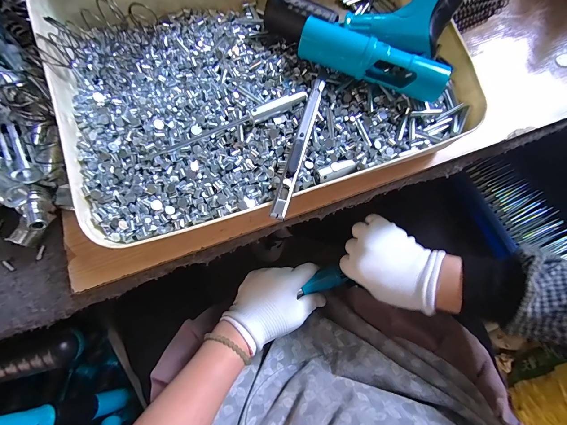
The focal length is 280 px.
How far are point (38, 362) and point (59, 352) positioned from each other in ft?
0.06

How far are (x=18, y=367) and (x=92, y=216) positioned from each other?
0.678 feet

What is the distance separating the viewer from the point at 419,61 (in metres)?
0.21

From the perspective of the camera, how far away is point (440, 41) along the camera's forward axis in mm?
244

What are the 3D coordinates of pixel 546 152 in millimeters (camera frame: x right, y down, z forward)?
(587, -133, 601)

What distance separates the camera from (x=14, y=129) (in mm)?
220

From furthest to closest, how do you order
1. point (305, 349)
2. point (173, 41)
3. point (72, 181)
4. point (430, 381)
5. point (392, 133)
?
point (305, 349) → point (430, 381) → point (173, 41) → point (392, 133) → point (72, 181)

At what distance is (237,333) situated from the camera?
0.32 metres

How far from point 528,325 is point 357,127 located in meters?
0.23

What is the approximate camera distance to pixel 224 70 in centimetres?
25.3

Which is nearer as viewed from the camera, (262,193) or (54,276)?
(262,193)

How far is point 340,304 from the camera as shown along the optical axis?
42.5 centimetres

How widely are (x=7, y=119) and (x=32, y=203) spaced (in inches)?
2.61

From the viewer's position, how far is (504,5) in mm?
305

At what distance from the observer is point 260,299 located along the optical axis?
34.4 centimetres

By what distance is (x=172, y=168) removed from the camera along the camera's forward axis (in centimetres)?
21.3

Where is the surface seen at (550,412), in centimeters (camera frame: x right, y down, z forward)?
(57.6, 43.1, 58.8)

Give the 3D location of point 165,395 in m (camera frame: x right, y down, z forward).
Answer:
(-0.117, 0.182, 0.284)

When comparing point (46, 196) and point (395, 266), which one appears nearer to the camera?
point (46, 196)

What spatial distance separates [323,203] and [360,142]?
62mm

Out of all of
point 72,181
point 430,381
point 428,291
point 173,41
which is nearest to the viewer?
point 72,181

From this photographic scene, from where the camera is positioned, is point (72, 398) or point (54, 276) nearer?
point (54, 276)

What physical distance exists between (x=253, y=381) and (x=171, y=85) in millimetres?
370
